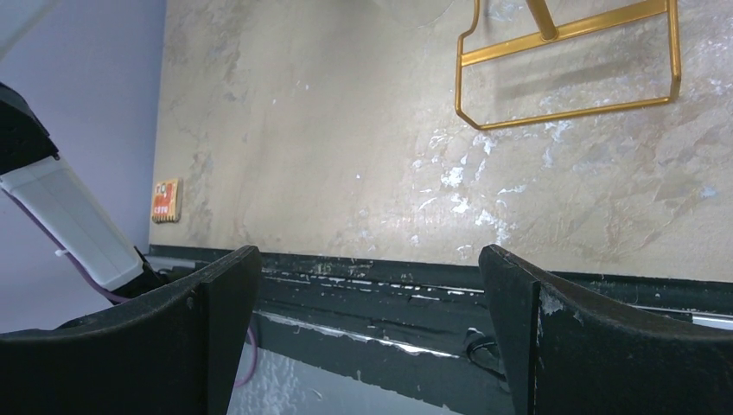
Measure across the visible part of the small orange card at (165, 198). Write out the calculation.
Actual size ~ 8.1 cm
Opposite edges: (165, 222), (166, 181)
Apparent size = sqrt((166 - 165)**2 + (222 - 181)**2) = 41 px
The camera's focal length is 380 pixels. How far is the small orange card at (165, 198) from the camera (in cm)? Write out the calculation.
Depth = focal length * actual size / apparent size = 380 * 8.1 / 41 = 75.1 cm
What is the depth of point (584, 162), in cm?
30.5
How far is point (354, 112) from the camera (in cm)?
46.1
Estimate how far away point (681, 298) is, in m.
0.262
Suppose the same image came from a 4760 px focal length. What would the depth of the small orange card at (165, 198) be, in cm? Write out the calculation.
Depth = focal length * actual size / apparent size = 4760 * 8.1 / 41 = 940.4 cm
